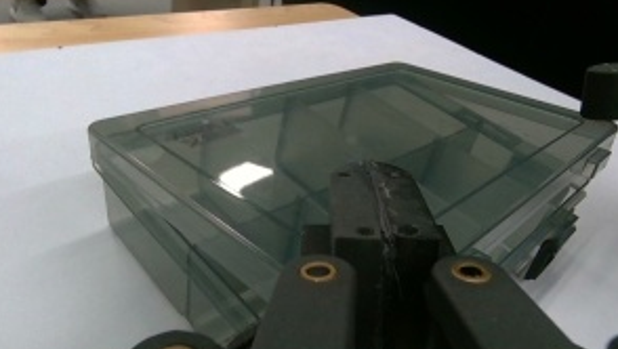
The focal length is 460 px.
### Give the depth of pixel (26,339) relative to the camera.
Roughly 5.8 in.

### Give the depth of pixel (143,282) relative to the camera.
Roughly 6.9 in.

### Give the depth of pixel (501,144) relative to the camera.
Roughly 9.6 in.

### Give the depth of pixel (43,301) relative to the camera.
Roughly 6.3 in.

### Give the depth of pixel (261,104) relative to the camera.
Roughly 8.6 in.

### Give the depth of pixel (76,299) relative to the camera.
Roughly 6.4 in.

